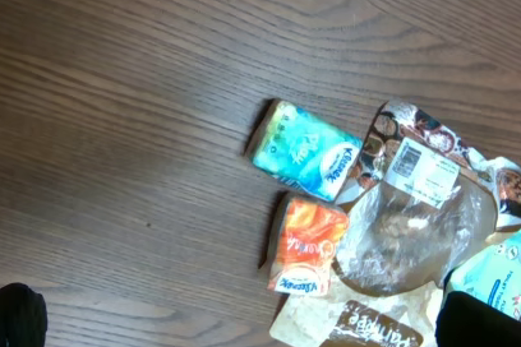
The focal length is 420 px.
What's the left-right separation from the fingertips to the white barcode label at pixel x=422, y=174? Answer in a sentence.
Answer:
The left/right gap between the gripper fingers and the white barcode label at pixel x=422, y=174 measures 145 mm right.
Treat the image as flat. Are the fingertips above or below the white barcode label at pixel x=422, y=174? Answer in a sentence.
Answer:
In the image, the fingertips are below the white barcode label at pixel x=422, y=174.
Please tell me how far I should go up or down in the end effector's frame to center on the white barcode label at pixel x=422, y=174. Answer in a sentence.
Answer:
The TCP, moving up or down in the gripper's frame to center on the white barcode label at pixel x=422, y=174, needs to go 79 mm down.
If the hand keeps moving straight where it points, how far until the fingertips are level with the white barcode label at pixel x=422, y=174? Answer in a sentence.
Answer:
In the gripper's forward direction, the gap from the tips to the white barcode label at pixel x=422, y=174 measures 218 mm.
